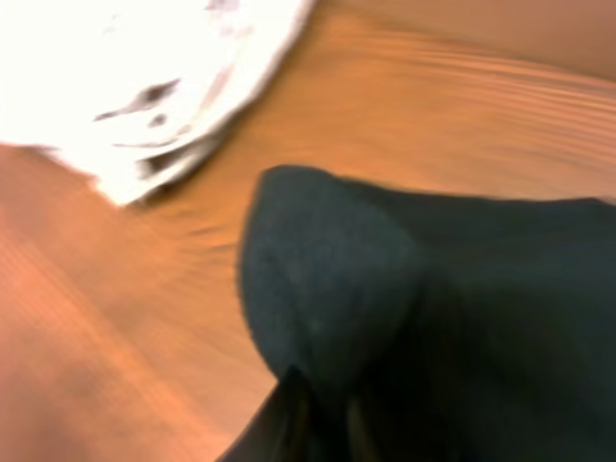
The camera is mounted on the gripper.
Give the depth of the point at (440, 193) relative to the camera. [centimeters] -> I'd say 31.0 centimeters.
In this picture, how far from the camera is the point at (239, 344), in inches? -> That's 12.3 inches.
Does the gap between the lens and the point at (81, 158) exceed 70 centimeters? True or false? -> False
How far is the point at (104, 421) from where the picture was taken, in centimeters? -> I'd estimate 32.3 centimeters.
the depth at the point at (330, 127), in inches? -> Somewhere near 14.6 inches.
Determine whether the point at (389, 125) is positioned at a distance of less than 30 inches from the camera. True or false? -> True
